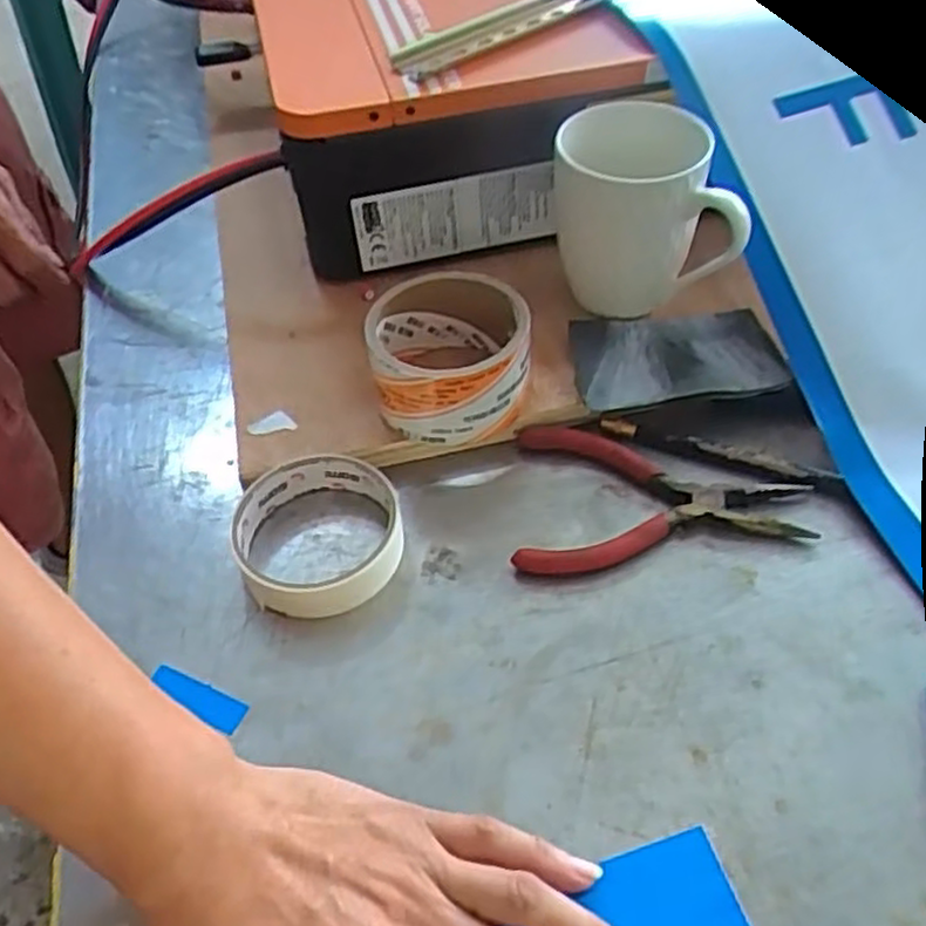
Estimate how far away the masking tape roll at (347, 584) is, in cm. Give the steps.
Opposite edges: (230, 536), (404, 536)
Actual span ≈ 8.8 cm
Span in pixels = 404 - 230 = 174 px
Focal length ≈ 860 px
Depth = focal length × actual span / span in pixels = 860 × 8.8 / 174 = 43.5 cm
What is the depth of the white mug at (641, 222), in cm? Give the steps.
Opposite edges: (643, 99), (643, 316)
Actual span ≈ 12.3 cm
Span in pixels = 316 - 99 = 217 px
Depth = focal length × actual span / span in pixels = 860 × 12.3 / 217 = 48.7 cm
